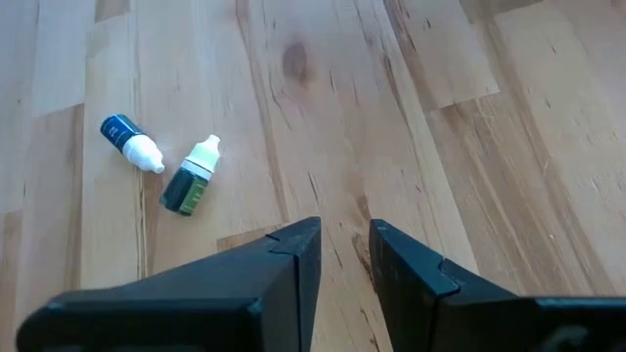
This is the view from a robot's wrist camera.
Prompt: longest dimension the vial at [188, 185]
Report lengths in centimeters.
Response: Roughly 5.3cm

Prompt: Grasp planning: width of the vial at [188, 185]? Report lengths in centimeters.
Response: Roughly 1.7cm

